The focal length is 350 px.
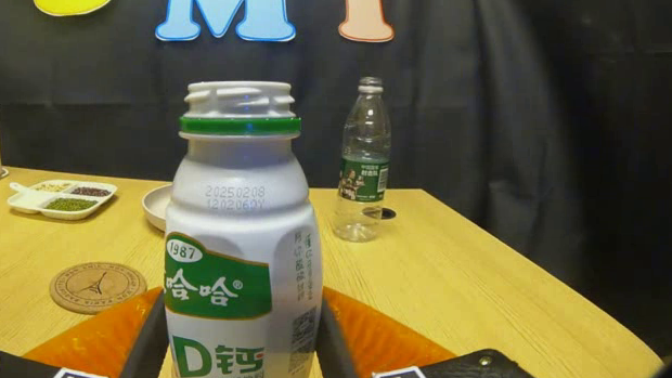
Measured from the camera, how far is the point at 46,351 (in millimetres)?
70

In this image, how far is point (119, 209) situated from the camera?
1.516 ft

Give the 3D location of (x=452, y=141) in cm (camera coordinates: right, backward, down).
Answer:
(32.1, -92.3, -13.7)

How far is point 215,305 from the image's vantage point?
0.325 ft

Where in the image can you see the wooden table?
[463,279]

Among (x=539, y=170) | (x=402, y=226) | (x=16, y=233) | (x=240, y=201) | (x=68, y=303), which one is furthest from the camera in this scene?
(x=539, y=170)

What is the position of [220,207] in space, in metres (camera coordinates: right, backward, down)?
(-0.032, -0.096, 0.006)

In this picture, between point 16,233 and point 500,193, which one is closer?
point 16,233

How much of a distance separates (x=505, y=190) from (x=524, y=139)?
5.91 inches

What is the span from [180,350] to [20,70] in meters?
1.015

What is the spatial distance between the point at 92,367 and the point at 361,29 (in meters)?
0.960

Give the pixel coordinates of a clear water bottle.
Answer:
[363,165]

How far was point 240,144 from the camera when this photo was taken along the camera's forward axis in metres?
0.098

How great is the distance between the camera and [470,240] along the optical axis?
18.93 inches

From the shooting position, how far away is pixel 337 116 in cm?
88.9

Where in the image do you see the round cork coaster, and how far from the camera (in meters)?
(98,286), 0.255 meters

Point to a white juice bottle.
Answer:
(241, 269)

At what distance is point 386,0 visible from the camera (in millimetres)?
855

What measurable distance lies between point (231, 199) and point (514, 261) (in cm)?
42.0

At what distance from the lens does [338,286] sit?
1.127 feet

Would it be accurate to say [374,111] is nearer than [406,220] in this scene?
Yes

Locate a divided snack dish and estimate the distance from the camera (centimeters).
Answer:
(63, 198), 42.2 centimeters
